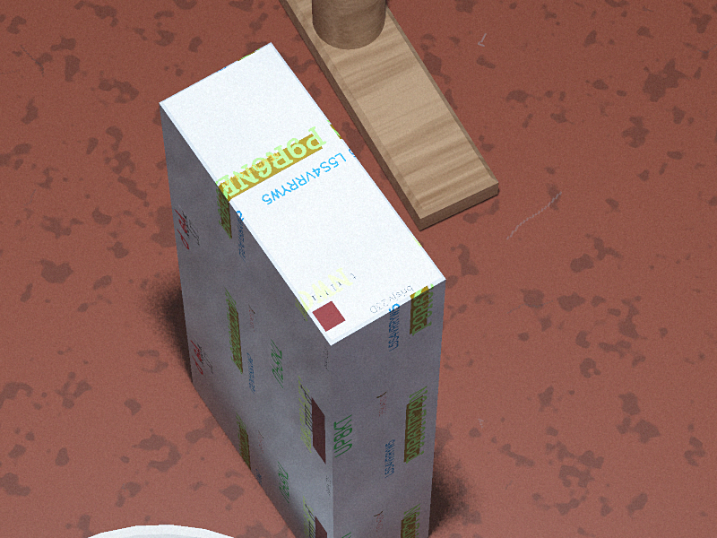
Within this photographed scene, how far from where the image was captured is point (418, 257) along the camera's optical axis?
0.708 m

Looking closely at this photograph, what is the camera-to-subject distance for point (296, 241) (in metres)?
0.710

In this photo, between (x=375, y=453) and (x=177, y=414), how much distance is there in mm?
125

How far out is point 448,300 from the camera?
0.905m

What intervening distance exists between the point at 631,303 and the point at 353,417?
18.6 cm

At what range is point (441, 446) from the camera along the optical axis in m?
0.880

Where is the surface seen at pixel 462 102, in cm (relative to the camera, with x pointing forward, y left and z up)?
(94.0, -3.6, 5.7)

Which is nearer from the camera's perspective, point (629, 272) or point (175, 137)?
point (175, 137)

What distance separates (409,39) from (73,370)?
0.558 ft

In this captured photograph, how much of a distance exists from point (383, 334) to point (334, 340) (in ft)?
0.061

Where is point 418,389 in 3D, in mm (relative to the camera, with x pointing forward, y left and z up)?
(757, -17, -34)

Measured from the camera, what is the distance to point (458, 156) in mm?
916

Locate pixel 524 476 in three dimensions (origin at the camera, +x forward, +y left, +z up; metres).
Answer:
(0.876, -0.054, -0.067)

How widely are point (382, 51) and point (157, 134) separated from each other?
82 mm

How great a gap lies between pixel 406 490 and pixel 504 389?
0.275 ft

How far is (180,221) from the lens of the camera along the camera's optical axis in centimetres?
78.0

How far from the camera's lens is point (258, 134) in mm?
725

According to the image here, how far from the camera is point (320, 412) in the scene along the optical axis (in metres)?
0.746

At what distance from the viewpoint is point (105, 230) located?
916 millimetres
